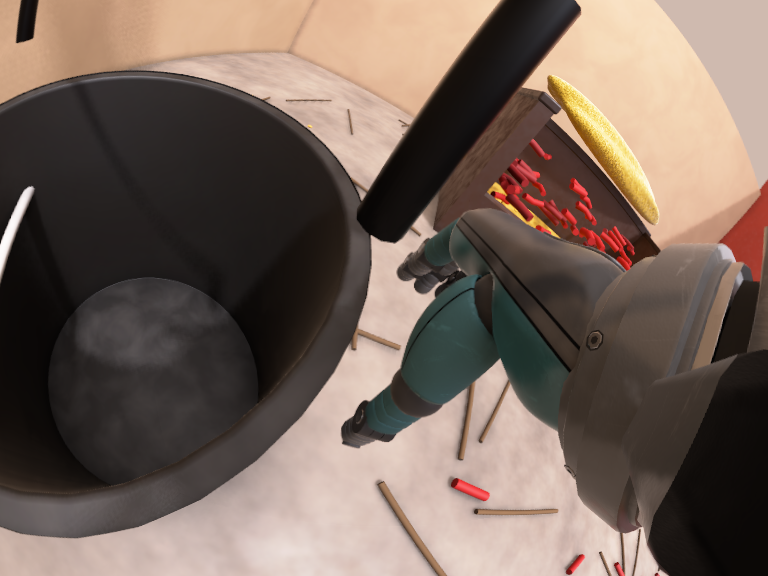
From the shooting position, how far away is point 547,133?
120.3cm

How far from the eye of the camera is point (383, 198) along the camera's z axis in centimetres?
7.5

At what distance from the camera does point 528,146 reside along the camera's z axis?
1.274 meters

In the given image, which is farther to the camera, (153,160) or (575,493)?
(575,493)

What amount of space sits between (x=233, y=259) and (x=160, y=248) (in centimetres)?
11.9

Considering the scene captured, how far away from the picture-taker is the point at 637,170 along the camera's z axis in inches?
43.27

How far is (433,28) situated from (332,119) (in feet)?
3.610

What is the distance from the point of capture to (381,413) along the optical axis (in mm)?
116

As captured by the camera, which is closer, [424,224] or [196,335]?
[196,335]

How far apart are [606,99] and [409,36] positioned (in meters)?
1.348

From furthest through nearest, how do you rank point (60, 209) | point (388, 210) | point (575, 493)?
point (575, 493) > point (60, 209) > point (388, 210)

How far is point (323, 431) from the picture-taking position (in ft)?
1.229

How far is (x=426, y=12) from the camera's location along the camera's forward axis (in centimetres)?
130.9

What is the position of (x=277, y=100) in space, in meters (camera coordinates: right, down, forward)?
(-0.410, -0.722, 0.964)

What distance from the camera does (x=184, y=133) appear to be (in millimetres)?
224

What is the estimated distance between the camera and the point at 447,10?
1.273 meters

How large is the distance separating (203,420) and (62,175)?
31.4 centimetres

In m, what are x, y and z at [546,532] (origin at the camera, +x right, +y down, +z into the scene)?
(0.330, 0.497, 0.411)

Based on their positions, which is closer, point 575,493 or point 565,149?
point 575,493

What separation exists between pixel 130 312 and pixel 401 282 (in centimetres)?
51.6

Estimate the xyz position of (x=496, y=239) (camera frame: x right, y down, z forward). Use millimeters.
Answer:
(37, -16, 94)

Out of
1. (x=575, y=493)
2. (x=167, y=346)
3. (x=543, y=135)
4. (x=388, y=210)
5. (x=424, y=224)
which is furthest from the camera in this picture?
(x=543, y=135)

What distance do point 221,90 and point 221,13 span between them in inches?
55.81
